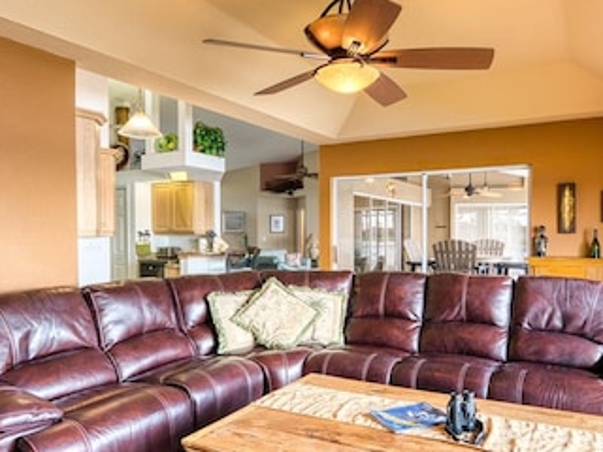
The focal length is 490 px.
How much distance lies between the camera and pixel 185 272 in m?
5.44

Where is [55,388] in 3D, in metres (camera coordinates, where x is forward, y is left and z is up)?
(2.55, 1.23, -0.83)

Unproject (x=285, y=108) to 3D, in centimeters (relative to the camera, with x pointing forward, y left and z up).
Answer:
(500, 13, 118)

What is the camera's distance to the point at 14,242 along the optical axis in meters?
3.17

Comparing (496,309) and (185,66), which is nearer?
(496,309)

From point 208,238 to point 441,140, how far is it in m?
3.00

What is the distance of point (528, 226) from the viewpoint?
4944 millimetres

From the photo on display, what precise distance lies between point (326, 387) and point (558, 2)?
2.99 meters

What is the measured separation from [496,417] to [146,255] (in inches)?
264

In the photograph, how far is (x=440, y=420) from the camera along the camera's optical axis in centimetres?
191

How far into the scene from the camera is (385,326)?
3.52 meters

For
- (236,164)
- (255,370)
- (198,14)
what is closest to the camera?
(255,370)

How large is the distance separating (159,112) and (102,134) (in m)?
2.12

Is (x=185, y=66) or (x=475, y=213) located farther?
(x=475, y=213)

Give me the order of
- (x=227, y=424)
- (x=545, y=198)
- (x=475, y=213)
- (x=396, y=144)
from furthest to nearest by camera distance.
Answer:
1. (x=475, y=213)
2. (x=396, y=144)
3. (x=545, y=198)
4. (x=227, y=424)

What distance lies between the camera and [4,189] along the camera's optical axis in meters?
3.13

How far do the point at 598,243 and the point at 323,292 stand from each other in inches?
112

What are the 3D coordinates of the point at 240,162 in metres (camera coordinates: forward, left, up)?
(9.91, 1.17, 1.24)

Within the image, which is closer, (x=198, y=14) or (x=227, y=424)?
(x=227, y=424)

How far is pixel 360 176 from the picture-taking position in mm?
6114

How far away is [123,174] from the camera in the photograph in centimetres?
842

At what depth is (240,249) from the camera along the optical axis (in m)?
9.76

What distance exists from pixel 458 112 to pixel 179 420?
4.03 meters
